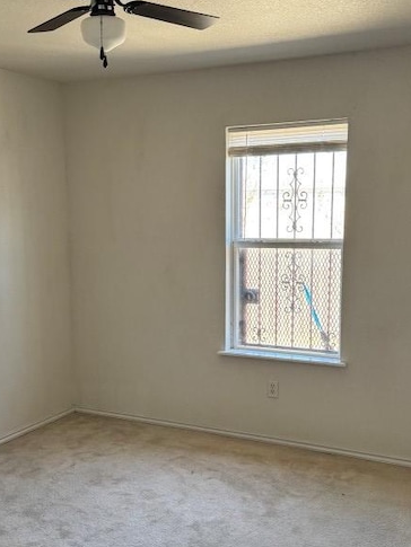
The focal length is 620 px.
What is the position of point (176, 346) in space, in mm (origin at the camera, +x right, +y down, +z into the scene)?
(-205, 524, 4401)

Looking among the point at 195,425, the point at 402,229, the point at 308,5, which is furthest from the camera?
the point at 195,425

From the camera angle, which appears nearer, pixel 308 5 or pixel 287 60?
pixel 308 5

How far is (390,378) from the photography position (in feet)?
12.4

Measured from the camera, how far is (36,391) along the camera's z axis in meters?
4.44

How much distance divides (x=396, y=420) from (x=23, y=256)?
8.79 ft

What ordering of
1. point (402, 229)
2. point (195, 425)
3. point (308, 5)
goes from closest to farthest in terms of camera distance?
1. point (308, 5)
2. point (402, 229)
3. point (195, 425)

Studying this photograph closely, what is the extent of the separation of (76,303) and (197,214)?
124 centimetres

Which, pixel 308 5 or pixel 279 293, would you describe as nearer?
pixel 308 5

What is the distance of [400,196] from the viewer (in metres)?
3.68

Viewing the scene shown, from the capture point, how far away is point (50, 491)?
337 cm

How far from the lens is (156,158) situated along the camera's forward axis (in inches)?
171

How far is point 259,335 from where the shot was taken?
4.22 meters

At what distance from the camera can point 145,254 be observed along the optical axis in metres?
4.44

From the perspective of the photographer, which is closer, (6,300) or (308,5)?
(308,5)

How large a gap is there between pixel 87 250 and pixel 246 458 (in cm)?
193

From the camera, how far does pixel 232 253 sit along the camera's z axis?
13.8 feet

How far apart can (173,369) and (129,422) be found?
55 cm

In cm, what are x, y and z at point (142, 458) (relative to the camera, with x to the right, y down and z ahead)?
(-39, 116, 385)

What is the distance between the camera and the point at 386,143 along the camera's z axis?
3695 mm

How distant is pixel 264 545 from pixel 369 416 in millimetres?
1322

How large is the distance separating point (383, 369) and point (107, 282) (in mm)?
2045

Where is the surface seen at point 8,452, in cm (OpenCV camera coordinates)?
(-127, 116, 394)
